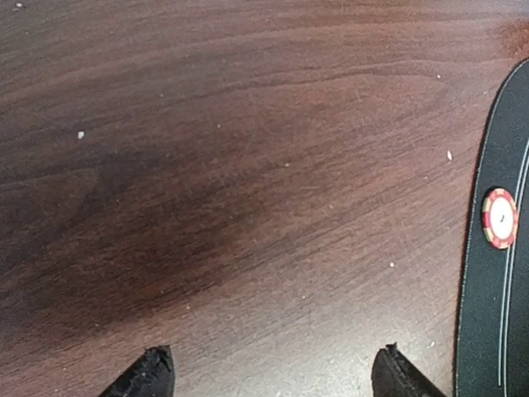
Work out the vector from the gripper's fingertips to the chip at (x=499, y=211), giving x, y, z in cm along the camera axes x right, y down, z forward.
15.1, -3.7, 10.4

